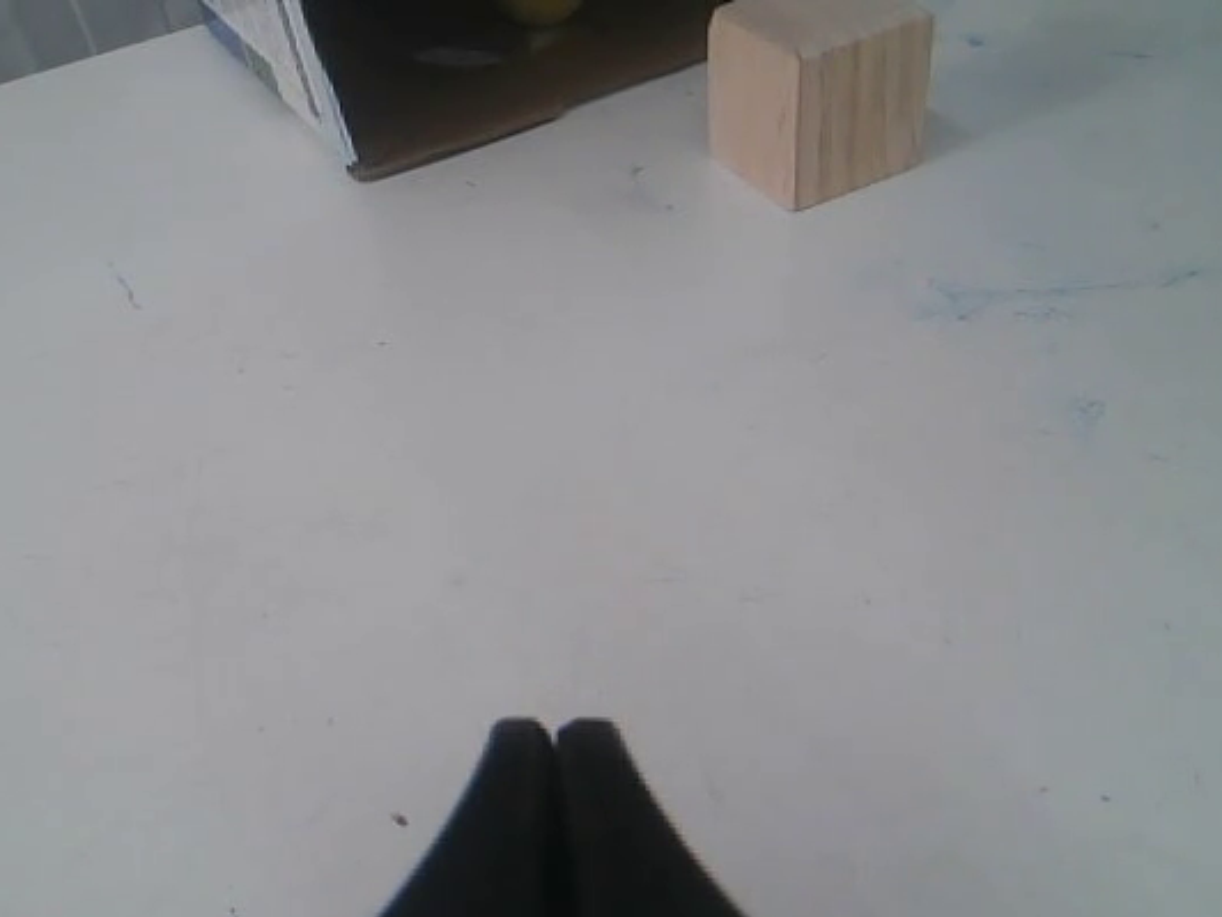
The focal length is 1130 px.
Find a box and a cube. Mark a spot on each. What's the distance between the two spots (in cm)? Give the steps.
Box: at (405, 81), depth ~ 56.4 cm
Cube: at (818, 81), depth ~ 41.5 cm
Difference across the image ~ 17.7 cm
Depth difference = 56.4 - 41.5 = 14.9 cm
Distance = sqrt(difference across the image**2 + depth difference**2) = sqrt(17.7**2 + 14.9**2) = 23.1 cm
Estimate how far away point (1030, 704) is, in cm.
26.8
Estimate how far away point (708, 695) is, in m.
0.280
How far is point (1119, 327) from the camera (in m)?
0.372
